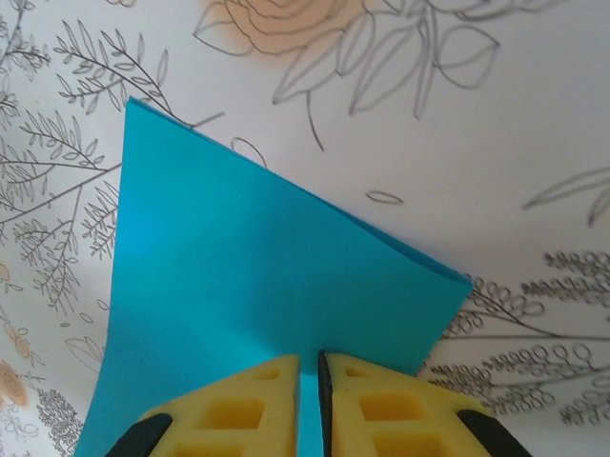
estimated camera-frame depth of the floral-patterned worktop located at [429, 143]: 0.067 m
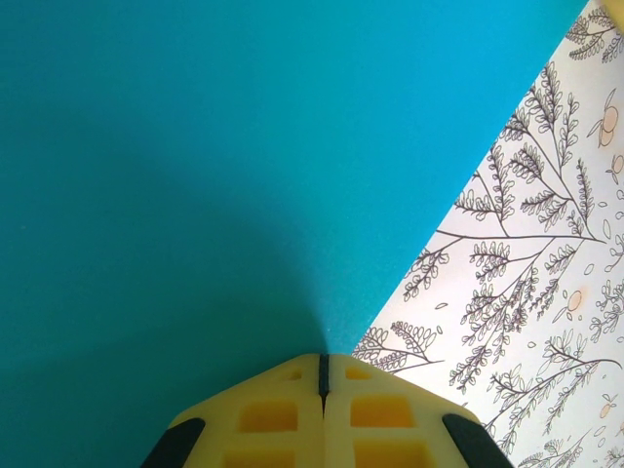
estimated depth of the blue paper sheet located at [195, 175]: 0.070 m
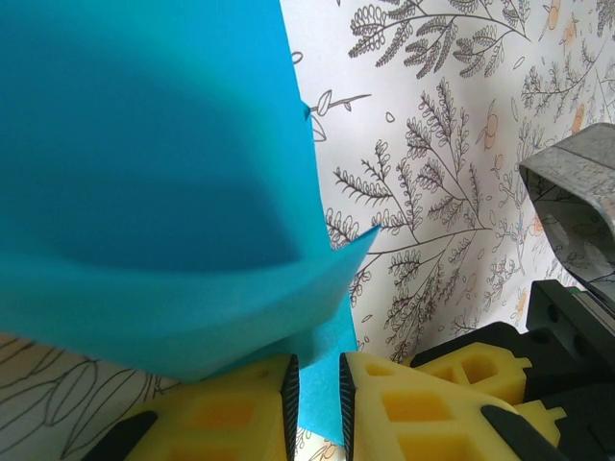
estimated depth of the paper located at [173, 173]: 0.058 m
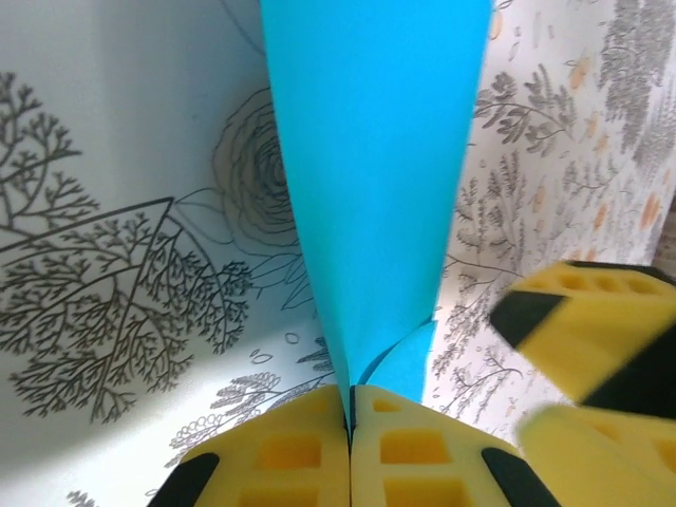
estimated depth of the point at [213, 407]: 0.103 m
